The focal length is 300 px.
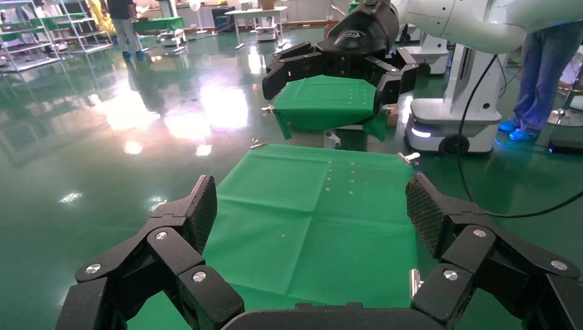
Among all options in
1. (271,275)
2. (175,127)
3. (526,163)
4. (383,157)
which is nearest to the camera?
(271,275)

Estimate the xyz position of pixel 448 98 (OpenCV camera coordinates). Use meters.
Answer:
(1.133, -0.509, 2.157)

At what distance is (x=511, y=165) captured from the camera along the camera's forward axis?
2.166 meters

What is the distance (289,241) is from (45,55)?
262.06 inches

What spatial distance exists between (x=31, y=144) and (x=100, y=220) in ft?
4.877

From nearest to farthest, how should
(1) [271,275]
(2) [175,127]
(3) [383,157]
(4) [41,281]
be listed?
(1) [271,275], (3) [383,157], (4) [41,281], (2) [175,127]

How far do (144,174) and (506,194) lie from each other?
8.236 feet

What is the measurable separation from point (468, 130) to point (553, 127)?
116.3 cm

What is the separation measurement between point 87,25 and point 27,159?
4427 mm

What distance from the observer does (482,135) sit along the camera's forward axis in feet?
7.192

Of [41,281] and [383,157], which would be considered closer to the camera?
[383,157]

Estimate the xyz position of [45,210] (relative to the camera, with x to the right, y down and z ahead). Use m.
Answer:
(-1.592, 0.271, 1.907)

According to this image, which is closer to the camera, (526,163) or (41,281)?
(41,281)

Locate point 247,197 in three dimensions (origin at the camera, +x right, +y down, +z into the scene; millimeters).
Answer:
(-132, 86, 891)

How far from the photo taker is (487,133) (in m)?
2.179

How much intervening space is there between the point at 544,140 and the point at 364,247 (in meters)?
2.666

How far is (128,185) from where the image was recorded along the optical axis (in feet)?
7.035

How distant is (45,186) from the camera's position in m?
2.120

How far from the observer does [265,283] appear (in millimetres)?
644

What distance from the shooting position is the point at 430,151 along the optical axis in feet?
7.735

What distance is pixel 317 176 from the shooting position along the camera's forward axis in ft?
3.233

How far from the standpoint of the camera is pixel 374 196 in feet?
2.918

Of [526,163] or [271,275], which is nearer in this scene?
[271,275]
